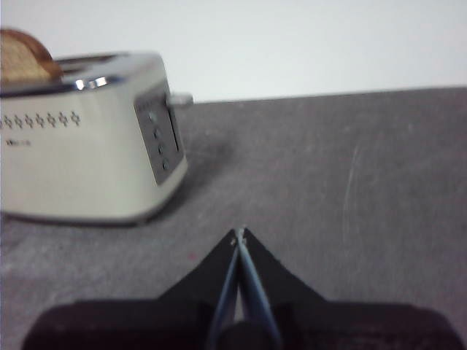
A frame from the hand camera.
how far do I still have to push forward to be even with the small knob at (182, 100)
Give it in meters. Roughly 0.291 m ahead of the tips.
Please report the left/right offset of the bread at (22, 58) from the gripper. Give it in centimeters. That's 22.0 cm to the left.
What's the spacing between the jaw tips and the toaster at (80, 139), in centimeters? 27.3 cm away.
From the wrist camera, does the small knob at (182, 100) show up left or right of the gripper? Left, judging by the image.
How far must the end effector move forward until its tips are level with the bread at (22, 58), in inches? About 9.8 in.
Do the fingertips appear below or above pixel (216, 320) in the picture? The fingertips appear above pixel (216, 320) in the picture.
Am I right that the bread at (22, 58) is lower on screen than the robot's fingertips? No.
